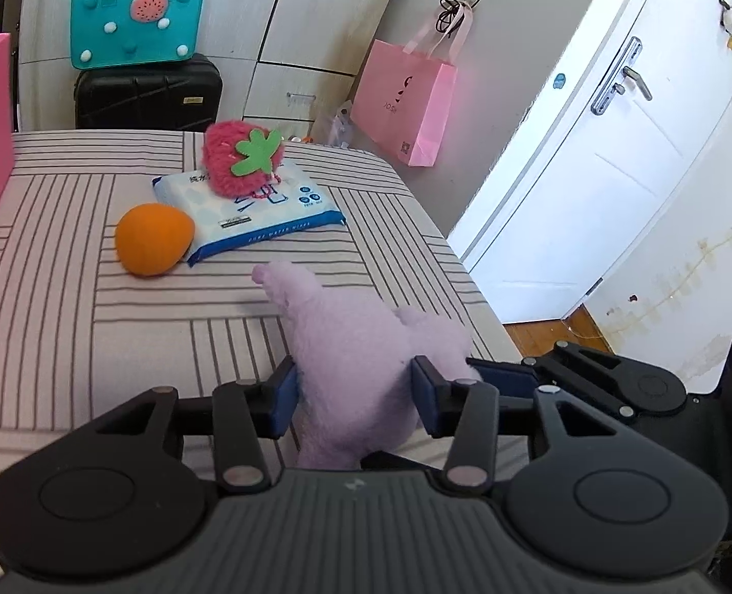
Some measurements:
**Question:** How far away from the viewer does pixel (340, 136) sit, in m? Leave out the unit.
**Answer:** 1.106

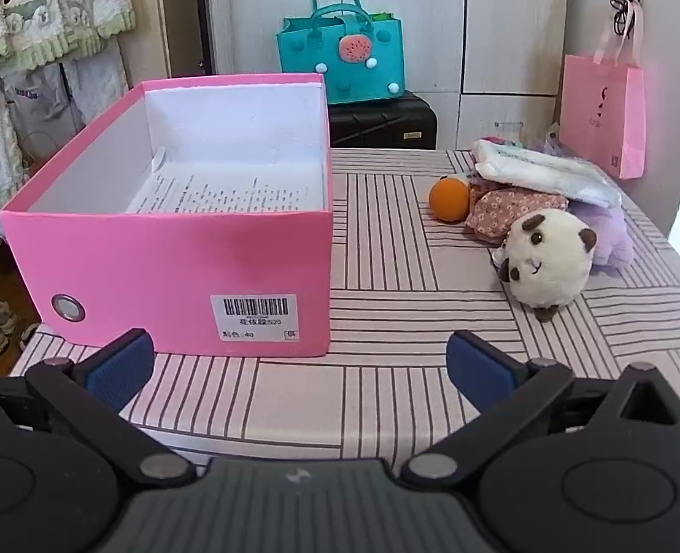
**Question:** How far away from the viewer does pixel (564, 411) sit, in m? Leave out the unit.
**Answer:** 0.087

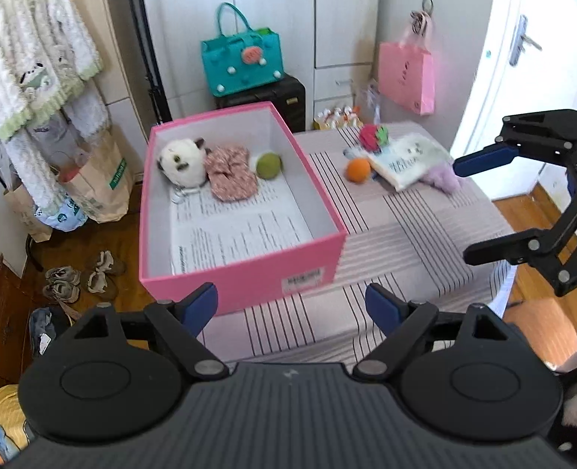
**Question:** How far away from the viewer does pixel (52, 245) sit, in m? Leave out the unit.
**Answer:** 1.160

